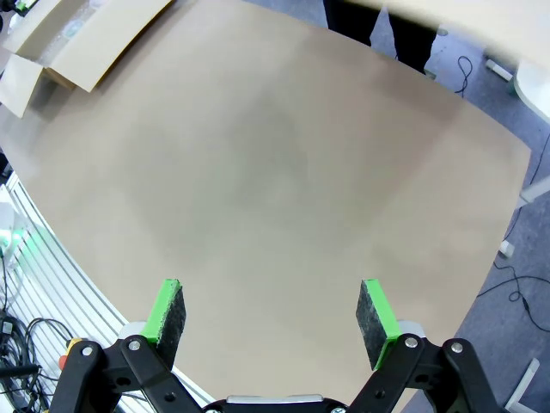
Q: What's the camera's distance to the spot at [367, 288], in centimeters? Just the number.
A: 12.5
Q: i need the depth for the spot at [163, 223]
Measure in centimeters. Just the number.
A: 44.7
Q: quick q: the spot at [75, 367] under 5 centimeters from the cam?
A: Nope.
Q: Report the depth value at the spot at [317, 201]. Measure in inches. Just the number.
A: 16.6
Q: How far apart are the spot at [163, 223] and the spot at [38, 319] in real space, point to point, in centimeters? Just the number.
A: 52.6
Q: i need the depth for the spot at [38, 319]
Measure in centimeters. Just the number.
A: 59.1
